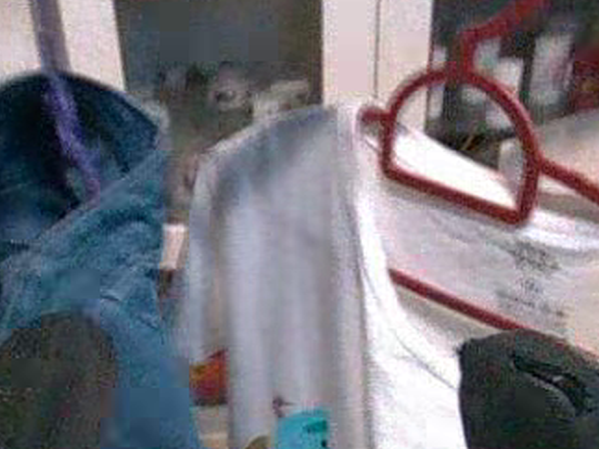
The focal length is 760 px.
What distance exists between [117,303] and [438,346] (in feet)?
0.64

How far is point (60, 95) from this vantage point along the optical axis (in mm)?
362

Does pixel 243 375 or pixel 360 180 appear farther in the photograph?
pixel 243 375

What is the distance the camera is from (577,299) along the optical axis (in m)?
0.35

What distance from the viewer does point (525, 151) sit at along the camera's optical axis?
346mm

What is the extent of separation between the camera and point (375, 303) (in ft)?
1.31

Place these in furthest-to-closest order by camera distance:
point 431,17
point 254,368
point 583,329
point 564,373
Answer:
1. point 431,17
2. point 254,368
3. point 583,329
4. point 564,373

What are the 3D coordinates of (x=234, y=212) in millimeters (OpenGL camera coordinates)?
(-40, 7, -465)

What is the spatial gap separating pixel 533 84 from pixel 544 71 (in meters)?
0.02

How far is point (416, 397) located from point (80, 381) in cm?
32.9

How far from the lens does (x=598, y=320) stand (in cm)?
34.4

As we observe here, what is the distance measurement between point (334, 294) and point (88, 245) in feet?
0.61

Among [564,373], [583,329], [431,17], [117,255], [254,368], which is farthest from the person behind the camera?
[431,17]

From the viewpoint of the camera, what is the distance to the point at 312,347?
448mm

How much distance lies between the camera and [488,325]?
37.7cm

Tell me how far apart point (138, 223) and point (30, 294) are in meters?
0.06

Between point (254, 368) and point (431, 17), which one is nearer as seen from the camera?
point (254, 368)

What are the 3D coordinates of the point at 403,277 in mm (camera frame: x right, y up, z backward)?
(53, -28, -394)

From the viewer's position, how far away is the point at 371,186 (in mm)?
395

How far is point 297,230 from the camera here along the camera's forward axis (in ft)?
1.43

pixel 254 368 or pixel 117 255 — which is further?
pixel 254 368

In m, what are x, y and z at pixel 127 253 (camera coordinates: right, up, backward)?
(-0.063, -0.011, -0.275)

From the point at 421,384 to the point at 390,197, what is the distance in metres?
0.10
